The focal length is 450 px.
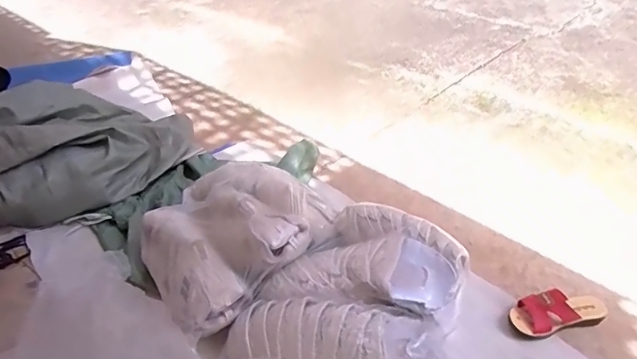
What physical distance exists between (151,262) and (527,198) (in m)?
1.193

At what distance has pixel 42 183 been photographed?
1206mm

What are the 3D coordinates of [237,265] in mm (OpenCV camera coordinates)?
(-169, 180, 937)

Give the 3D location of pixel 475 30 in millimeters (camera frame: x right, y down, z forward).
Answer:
(936, -883, 2662)

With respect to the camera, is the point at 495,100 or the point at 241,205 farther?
the point at 495,100

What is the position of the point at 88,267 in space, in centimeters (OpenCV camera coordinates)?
(-52.0, 19.9, 101.2)

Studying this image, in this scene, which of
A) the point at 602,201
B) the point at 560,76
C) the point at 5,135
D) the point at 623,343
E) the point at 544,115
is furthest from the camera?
the point at 560,76

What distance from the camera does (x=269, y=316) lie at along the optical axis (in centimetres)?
88.5

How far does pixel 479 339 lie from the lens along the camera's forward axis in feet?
3.244

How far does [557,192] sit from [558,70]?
1.007 metres

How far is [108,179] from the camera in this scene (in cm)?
128.0

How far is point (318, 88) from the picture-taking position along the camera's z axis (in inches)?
79.57

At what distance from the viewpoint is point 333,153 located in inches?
60.84

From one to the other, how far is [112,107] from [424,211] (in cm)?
108.6

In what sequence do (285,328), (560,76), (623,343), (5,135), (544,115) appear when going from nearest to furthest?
(285,328) → (623,343) → (5,135) → (544,115) → (560,76)

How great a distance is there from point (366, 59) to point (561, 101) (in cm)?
90.8

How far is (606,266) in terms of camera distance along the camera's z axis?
1.373 m

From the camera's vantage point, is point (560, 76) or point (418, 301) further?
point (560, 76)

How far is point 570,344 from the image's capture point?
1.011m

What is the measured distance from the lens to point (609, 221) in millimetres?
1450

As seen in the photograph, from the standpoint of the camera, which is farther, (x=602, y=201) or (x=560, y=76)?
(x=560, y=76)

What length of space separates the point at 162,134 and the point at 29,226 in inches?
19.00

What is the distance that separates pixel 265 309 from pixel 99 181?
0.686 meters
